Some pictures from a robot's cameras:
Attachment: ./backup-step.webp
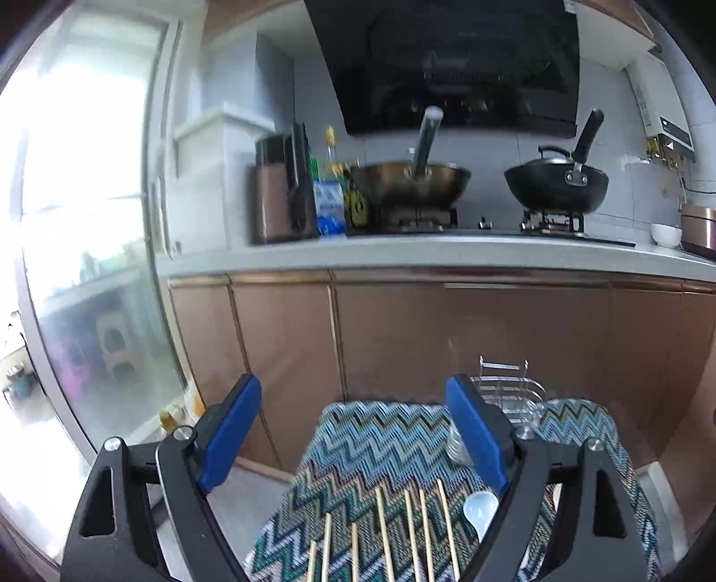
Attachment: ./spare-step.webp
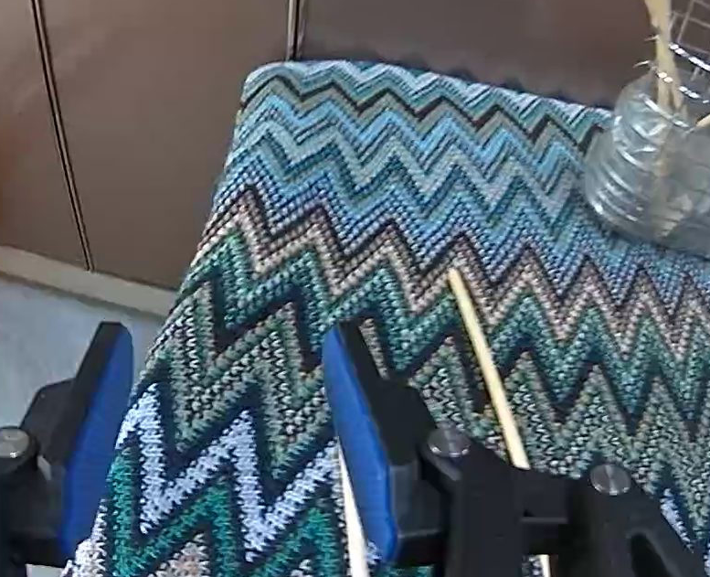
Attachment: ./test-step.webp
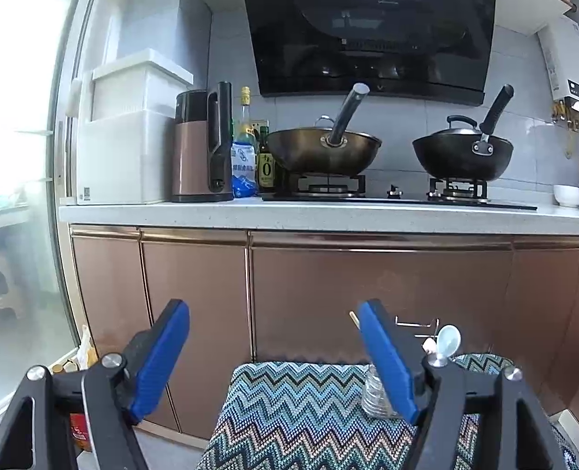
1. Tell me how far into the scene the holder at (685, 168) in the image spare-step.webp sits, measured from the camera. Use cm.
30.7
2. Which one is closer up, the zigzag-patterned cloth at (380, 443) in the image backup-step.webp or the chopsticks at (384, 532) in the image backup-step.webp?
chopsticks
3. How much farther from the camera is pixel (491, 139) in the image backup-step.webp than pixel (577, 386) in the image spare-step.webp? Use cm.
53.5
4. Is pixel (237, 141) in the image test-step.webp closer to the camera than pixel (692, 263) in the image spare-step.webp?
nope
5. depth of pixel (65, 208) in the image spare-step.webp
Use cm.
64.7
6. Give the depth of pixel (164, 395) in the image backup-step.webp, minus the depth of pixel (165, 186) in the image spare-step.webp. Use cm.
27.8
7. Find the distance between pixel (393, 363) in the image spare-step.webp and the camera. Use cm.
27.0
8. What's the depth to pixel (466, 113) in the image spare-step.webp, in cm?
42.1
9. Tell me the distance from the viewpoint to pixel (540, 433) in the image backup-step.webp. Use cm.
38.3
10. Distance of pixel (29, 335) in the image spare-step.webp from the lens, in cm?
74.5
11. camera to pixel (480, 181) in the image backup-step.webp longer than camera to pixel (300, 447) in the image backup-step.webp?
yep
